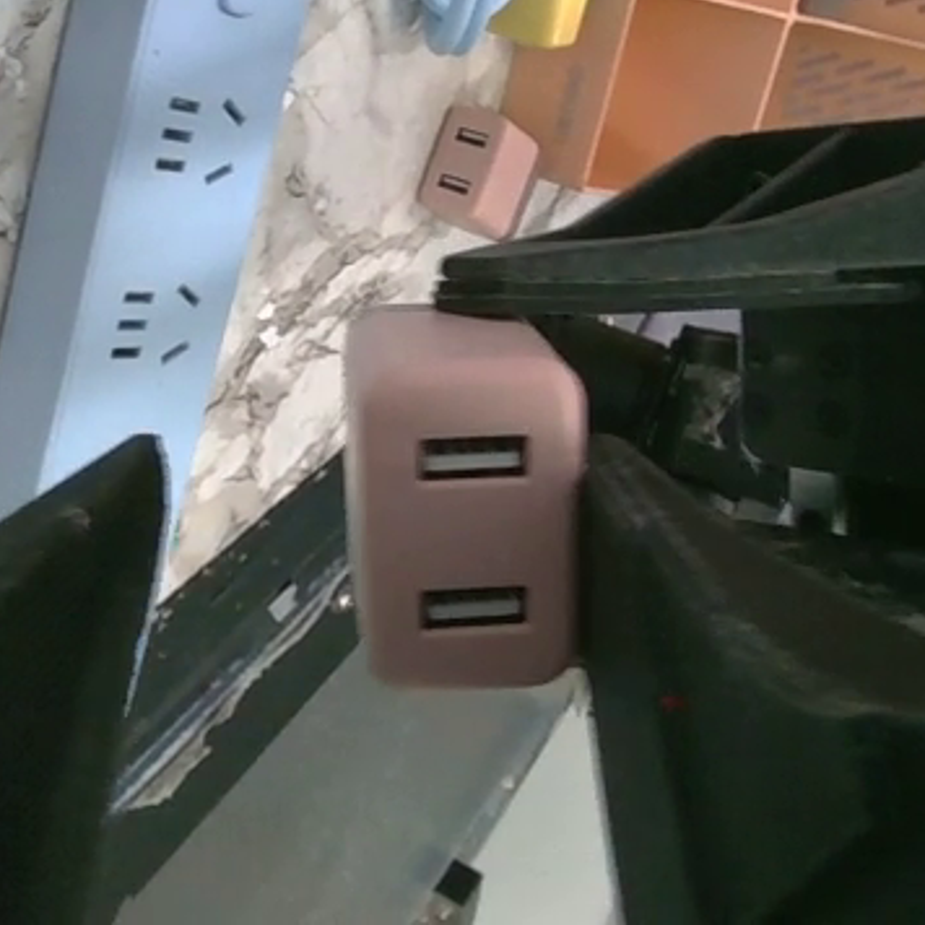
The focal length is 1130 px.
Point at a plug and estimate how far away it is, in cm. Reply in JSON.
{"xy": [466, 393], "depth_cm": 12.5}
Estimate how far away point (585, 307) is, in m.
0.149
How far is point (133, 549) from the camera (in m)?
0.139
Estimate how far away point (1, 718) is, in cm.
9.3
